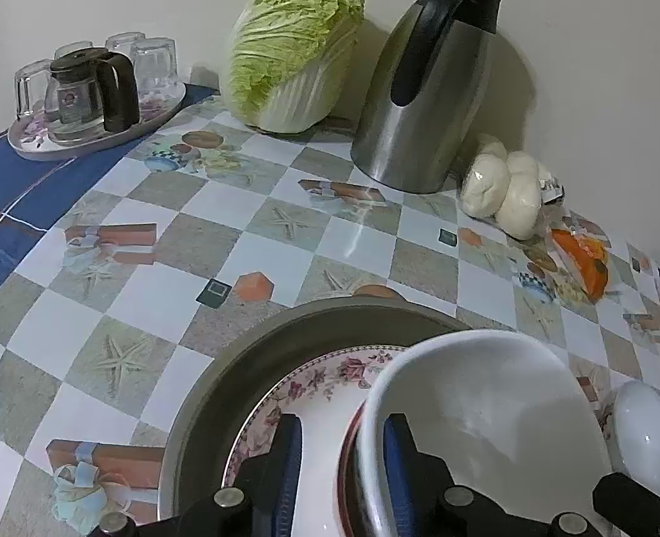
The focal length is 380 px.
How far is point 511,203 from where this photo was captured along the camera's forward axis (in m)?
0.39

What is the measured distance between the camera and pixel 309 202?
0.38m

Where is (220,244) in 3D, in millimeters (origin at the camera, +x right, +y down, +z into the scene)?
(-93, -22, 315)

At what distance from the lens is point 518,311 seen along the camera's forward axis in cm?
34.0

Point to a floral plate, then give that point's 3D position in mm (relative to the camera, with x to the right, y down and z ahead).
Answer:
[316, 385], at (-7, 61, 191)

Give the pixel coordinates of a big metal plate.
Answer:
(229, 373)

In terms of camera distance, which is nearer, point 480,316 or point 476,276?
point 480,316

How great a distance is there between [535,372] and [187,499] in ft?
0.50

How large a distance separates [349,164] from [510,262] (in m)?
0.22

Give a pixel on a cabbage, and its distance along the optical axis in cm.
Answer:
(297, 49), 35.6 cm

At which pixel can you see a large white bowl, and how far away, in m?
(490, 423), 0.138 m

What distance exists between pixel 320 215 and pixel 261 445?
0.800 feet

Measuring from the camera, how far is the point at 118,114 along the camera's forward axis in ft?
1.25

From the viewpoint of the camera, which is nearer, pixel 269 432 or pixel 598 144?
pixel 269 432

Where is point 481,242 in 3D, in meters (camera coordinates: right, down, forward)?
(0.166, -0.032, 0.399)

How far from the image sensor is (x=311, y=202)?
0.38m

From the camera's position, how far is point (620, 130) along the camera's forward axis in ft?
1.37

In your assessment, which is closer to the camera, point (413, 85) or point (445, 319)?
point (445, 319)

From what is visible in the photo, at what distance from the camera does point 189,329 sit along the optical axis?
25.6 centimetres

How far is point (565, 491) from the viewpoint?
109 millimetres

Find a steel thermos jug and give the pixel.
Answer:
(428,86)

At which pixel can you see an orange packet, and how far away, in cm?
[584, 261], 38.8 cm

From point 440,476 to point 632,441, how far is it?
315 millimetres
